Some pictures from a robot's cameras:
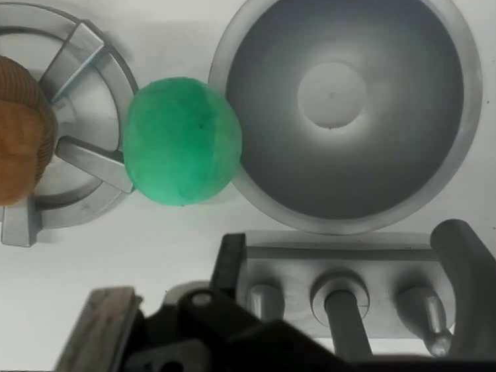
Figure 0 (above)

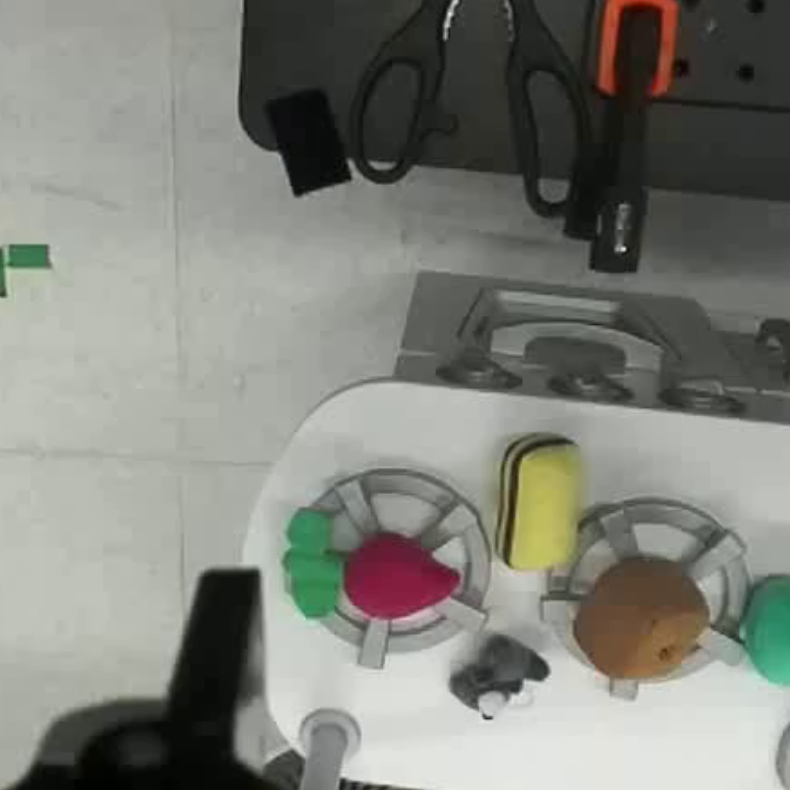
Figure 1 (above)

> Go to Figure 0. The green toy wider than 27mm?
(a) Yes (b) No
(a) Yes
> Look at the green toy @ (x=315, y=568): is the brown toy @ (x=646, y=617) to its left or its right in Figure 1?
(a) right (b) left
(a) right
